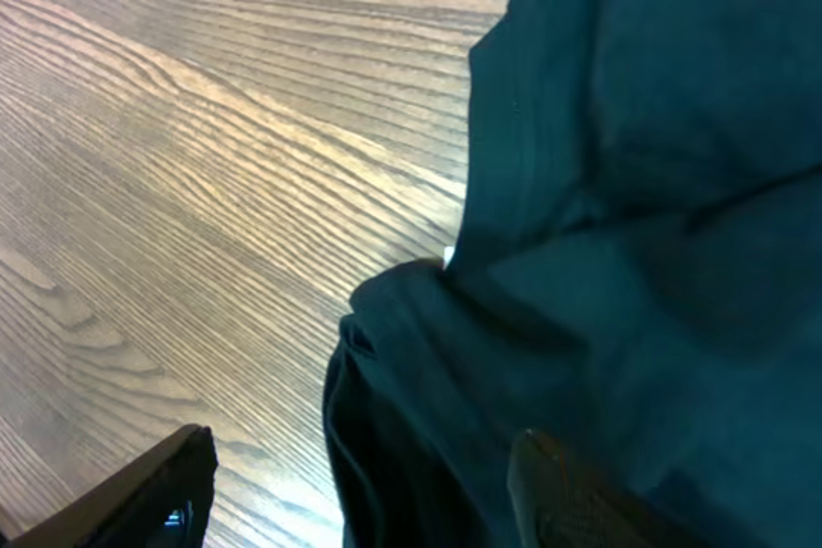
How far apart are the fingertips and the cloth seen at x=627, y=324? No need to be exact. 11 cm
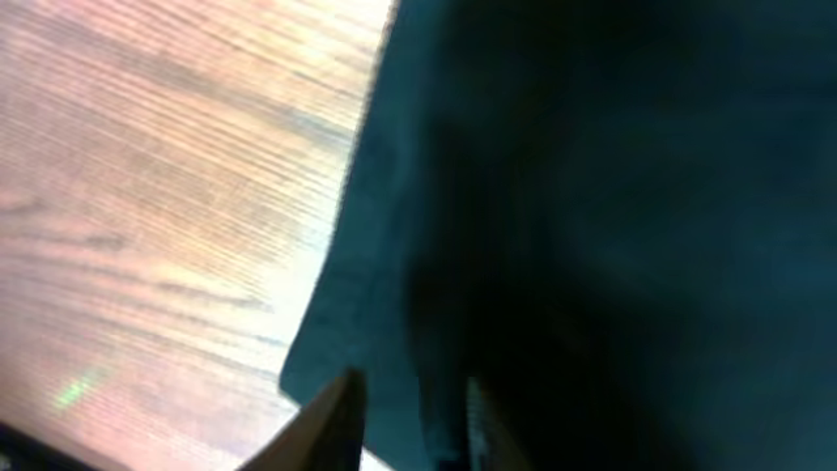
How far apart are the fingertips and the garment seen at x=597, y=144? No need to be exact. 9 cm
